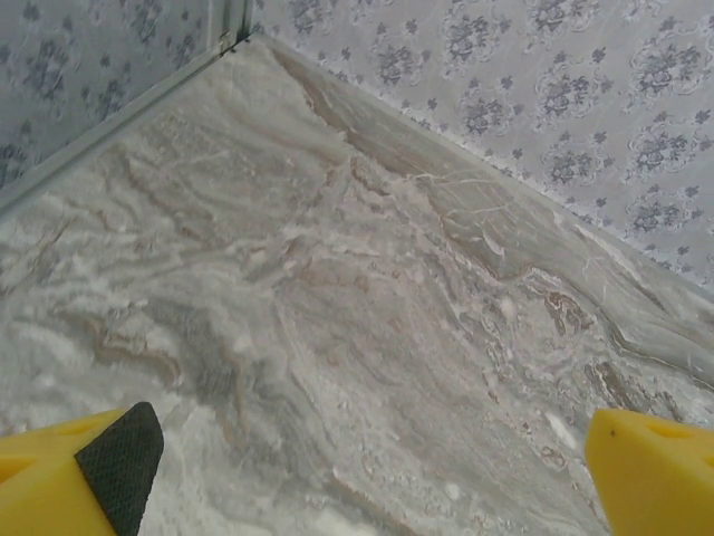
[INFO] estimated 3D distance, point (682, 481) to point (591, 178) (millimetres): 503
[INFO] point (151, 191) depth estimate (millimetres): 347
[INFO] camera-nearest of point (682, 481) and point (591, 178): point (682, 481)
